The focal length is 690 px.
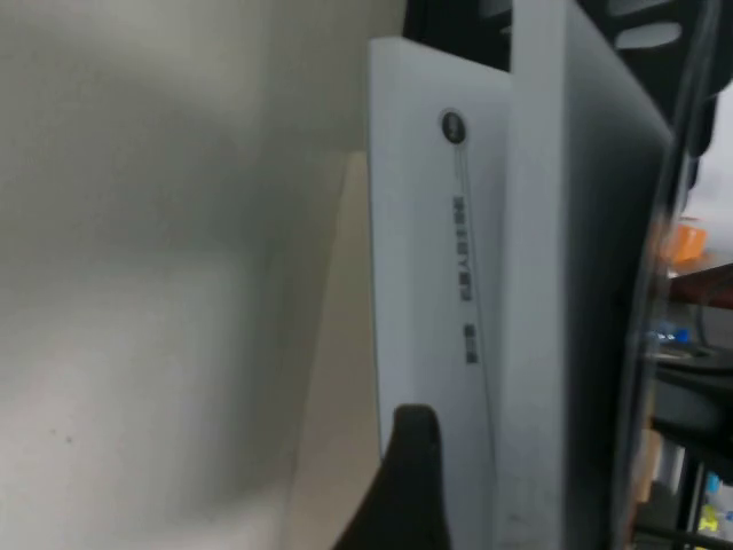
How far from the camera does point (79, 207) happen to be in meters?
0.118

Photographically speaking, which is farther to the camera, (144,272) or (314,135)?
(314,135)

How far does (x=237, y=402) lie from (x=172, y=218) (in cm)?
5.1

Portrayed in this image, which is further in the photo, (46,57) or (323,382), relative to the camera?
(323,382)

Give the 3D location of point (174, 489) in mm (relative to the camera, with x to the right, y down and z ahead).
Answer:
(-40, 44, 148)

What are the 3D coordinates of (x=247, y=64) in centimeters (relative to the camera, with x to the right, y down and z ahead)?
(-2.6, -5.0, 15.7)

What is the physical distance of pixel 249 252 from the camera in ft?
0.540

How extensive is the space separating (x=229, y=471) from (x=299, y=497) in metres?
0.038

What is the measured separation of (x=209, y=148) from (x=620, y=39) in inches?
4.92

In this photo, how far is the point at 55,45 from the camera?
0.364ft

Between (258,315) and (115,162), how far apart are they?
0.191 feet

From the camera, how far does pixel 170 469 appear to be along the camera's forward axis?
14.7 centimetres

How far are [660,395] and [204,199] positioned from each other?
0.270 meters

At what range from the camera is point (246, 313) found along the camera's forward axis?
0.545ft

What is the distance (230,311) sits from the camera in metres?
0.160

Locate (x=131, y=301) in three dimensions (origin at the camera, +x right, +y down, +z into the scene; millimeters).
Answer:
(-44, 3, 131)

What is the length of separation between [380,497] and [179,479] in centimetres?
8.1

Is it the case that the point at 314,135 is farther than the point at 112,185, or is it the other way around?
the point at 314,135

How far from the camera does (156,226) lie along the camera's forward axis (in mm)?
135

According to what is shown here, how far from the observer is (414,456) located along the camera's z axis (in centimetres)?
9.2

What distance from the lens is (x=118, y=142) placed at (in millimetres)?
125
